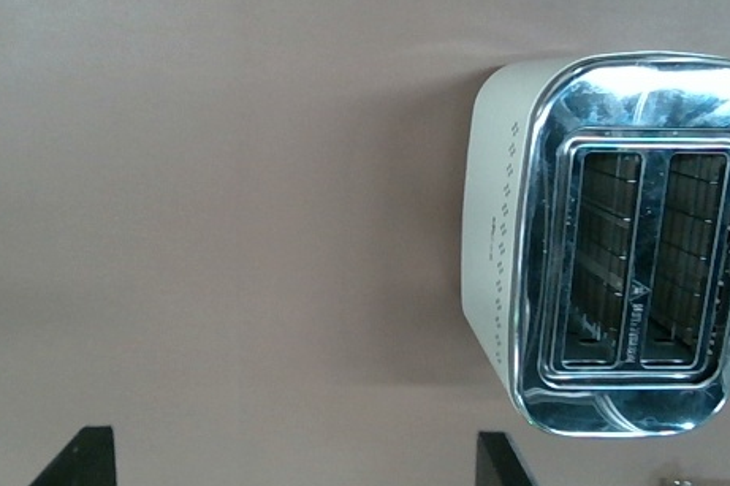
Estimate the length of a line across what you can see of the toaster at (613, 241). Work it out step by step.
Real size ≈ 24.1 cm
Endpoints: (598, 433), (629, 55)
Size in pixels = √((629 − 598)² + (433 − 55)²) = 379 px
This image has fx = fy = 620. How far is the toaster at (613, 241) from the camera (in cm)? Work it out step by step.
Distance from the camera = focal length × real size ÷ size in pixels = 620 × 24.1 ÷ 379 = 39.4 cm
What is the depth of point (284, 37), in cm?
51.3
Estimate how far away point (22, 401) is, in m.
0.582
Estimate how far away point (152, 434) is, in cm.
59.3
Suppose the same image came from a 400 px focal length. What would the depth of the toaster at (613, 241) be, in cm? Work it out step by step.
Distance from the camera = focal length × real size ÷ size in pixels = 400 × 24.1 ÷ 379 = 25.4 cm
